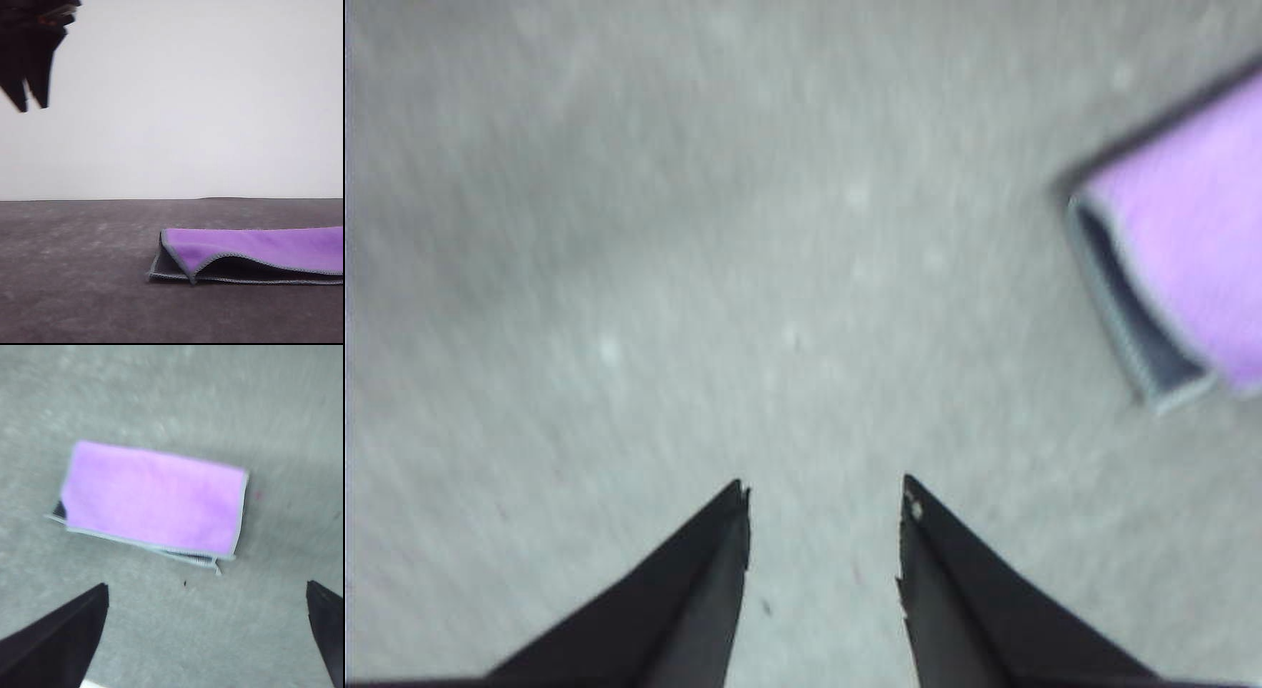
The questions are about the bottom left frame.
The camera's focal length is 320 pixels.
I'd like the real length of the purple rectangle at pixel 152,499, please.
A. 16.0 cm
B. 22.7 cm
B.
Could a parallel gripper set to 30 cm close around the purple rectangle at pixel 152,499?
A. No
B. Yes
B.
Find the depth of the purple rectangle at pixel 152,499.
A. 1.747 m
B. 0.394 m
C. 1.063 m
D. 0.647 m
B.
